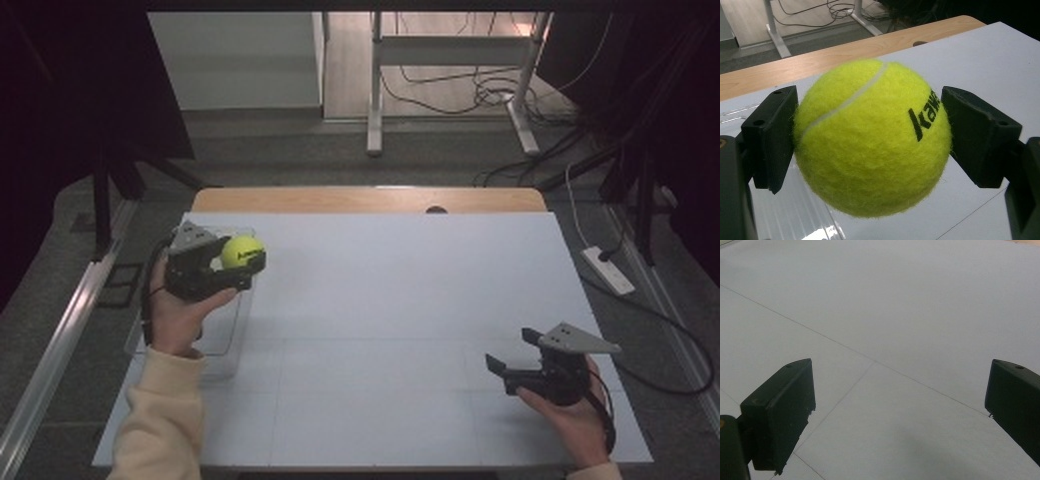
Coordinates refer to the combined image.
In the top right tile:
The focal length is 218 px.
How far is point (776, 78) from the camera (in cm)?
40.4
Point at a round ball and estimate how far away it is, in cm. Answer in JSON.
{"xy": [870, 137], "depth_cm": 7.7}
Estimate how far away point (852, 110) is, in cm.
7.9
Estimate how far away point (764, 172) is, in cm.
8.0
